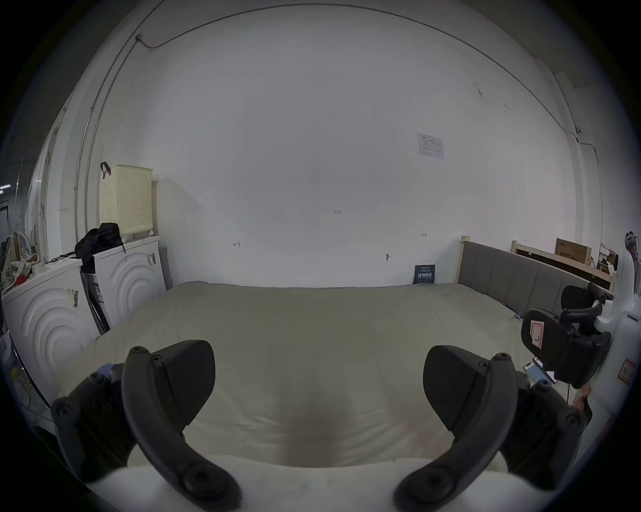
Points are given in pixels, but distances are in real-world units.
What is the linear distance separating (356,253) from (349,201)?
1.051 ft

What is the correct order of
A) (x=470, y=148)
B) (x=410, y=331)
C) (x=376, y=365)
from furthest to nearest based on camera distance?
(x=470, y=148)
(x=410, y=331)
(x=376, y=365)

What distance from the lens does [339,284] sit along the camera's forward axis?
1.207m

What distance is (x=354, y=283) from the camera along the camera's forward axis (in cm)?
121.0

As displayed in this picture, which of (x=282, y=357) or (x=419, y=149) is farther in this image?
(x=419, y=149)

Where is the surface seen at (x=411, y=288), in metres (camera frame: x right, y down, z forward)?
(0.573, 0.200, 1.098)

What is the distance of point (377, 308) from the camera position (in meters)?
0.870

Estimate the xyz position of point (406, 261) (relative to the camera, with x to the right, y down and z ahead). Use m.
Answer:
(0.573, 0.031, 1.194)

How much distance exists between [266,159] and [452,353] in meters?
1.215

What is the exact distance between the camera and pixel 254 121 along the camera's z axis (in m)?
0.956

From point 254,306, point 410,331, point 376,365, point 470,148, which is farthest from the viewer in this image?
point 470,148

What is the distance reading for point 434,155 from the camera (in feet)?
3.410

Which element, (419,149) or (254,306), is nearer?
(254,306)

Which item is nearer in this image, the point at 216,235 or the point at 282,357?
the point at 282,357

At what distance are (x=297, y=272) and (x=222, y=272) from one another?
51.8 centimetres

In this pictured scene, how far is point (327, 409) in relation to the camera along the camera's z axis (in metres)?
0.357

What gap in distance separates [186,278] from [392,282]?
4.871 ft

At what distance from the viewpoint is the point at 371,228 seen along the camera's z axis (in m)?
1.140

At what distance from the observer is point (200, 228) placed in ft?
3.620

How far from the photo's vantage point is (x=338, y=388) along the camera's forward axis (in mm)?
424

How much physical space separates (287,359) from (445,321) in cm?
67.7

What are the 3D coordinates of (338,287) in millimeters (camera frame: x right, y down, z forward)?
(106, 189, 1163)

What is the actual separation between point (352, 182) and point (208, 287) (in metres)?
1.121
